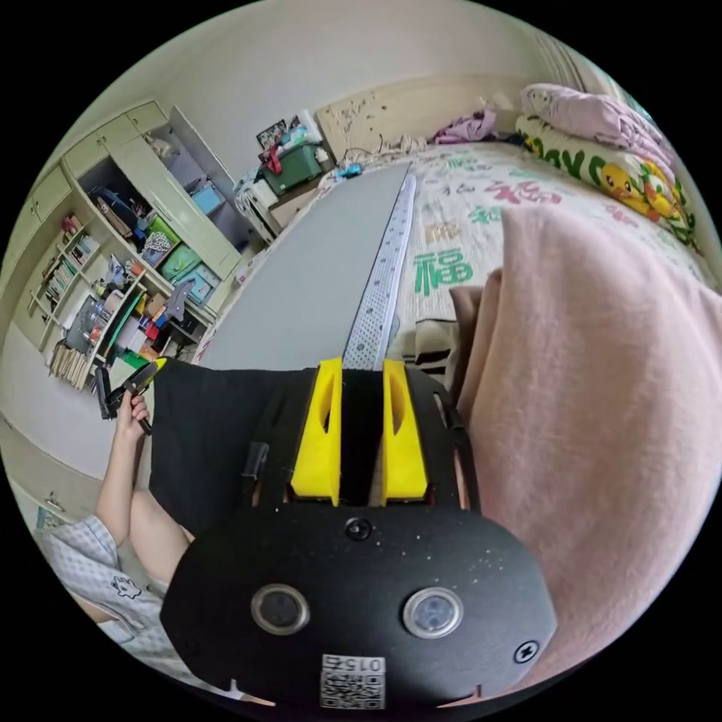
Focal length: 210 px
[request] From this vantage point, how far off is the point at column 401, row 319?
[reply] 40.7 cm
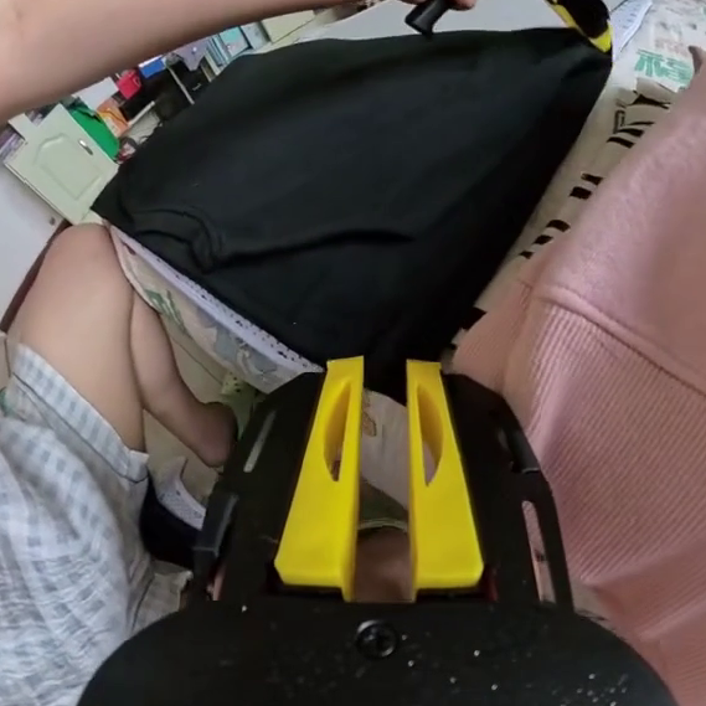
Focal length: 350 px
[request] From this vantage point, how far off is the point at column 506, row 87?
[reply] 32.8 cm
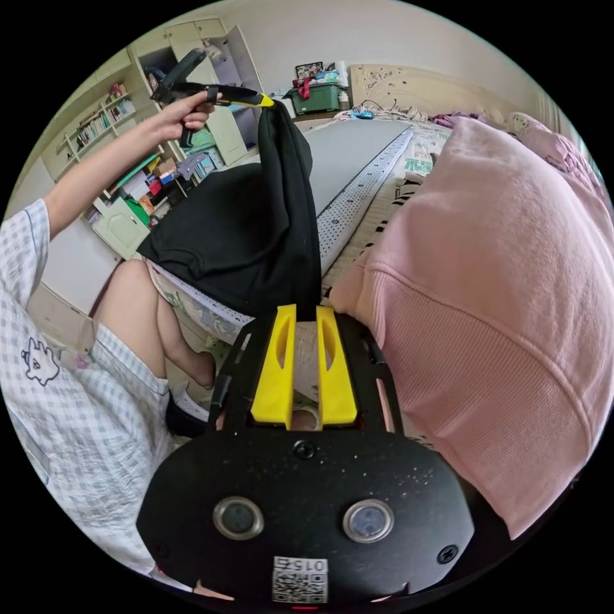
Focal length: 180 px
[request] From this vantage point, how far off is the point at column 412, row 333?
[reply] 14.0 cm
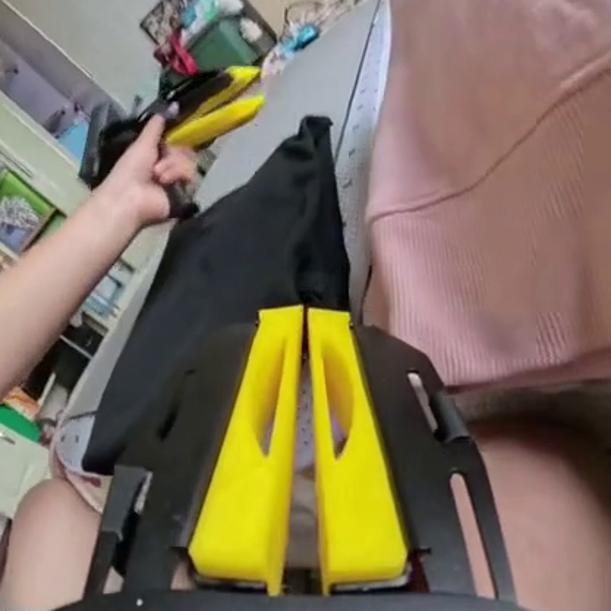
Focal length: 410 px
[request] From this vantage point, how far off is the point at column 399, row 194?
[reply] 24.2 cm
